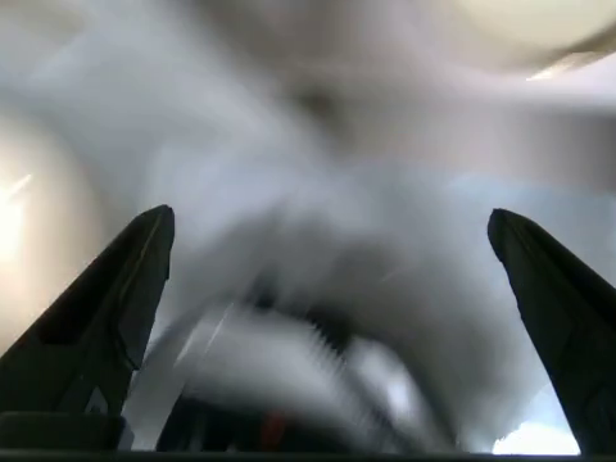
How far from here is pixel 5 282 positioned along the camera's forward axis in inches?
23.76

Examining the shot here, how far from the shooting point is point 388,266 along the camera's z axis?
0.710 metres

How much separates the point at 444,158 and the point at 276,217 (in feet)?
1.034

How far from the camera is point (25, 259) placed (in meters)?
0.624

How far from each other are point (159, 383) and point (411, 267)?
0.419 m

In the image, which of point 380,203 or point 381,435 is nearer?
point 381,435

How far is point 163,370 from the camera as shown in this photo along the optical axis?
0.569m

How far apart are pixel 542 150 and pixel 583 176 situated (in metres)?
0.059

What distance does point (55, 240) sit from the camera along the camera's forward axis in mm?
666

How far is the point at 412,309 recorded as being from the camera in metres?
0.698

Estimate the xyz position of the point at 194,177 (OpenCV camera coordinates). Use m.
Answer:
(-0.223, -0.106, 0.832)

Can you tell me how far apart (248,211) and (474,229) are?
39.6 centimetres

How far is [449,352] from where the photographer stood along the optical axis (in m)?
0.679

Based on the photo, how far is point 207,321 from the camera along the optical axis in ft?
1.772

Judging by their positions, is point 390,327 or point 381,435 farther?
point 390,327

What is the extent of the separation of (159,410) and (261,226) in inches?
13.83

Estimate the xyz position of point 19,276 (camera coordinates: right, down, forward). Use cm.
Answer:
(-42.8, 6.8, 62.2)

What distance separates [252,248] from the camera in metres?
0.792

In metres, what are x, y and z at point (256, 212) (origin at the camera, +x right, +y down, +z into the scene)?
(-0.096, -0.035, 0.788)

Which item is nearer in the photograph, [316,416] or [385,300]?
[316,416]

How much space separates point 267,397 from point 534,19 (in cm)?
46.0
